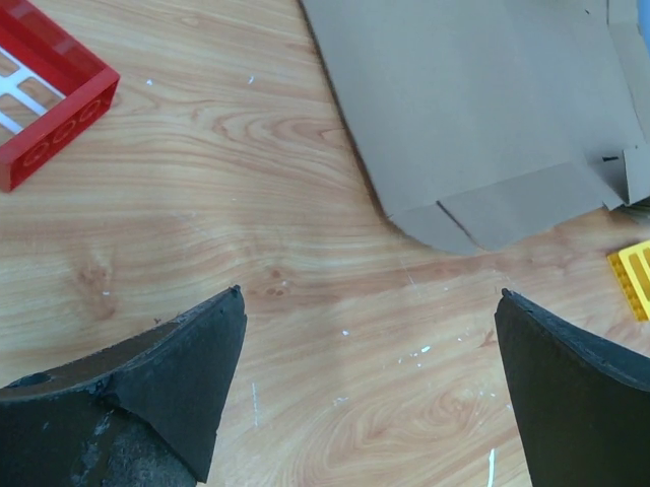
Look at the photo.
Q1. If the camera had to dodge the cardboard at <502, 101>, which way should it dodge, right or left?
A1. left

Q2. Does the small red box at <6, 24> appear somewhere other than left of the photo's centre?
A2. no

